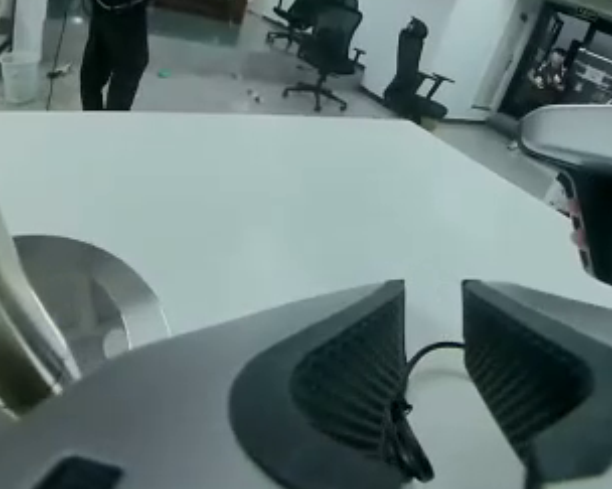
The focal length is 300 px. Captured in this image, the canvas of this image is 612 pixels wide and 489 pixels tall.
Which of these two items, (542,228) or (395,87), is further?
(395,87)

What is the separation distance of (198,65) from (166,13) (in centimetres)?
181.6

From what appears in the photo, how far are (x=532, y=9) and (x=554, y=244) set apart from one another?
5205mm

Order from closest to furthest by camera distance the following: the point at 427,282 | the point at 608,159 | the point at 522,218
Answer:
1. the point at 608,159
2. the point at 427,282
3. the point at 522,218

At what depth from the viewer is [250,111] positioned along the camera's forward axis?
238.9 cm

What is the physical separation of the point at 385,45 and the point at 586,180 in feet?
13.217

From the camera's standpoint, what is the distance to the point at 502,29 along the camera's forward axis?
2818 millimetres

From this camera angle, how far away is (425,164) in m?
0.464

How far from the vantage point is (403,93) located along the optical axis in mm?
2287

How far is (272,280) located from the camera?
24.2cm

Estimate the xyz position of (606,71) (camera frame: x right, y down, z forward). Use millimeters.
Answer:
(4260, -2292, 2388)

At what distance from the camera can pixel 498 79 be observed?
3547mm

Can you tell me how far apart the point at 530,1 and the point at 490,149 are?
8.714 feet

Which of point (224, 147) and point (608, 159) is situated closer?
point (608, 159)

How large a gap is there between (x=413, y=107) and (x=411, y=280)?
2.541 metres

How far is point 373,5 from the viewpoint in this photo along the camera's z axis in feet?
10.382

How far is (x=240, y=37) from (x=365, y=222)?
174.48 inches

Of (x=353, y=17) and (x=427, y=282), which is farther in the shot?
(x=353, y=17)

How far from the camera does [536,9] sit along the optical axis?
2759 millimetres

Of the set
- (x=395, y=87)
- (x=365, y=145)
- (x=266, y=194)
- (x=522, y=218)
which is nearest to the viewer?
(x=266, y=194)

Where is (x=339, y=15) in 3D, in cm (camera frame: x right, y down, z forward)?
(16.6, -229.9, 256.1)

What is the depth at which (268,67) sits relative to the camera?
3.147 m

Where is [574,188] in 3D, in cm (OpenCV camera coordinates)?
(13.5, -2.0, 11.4)
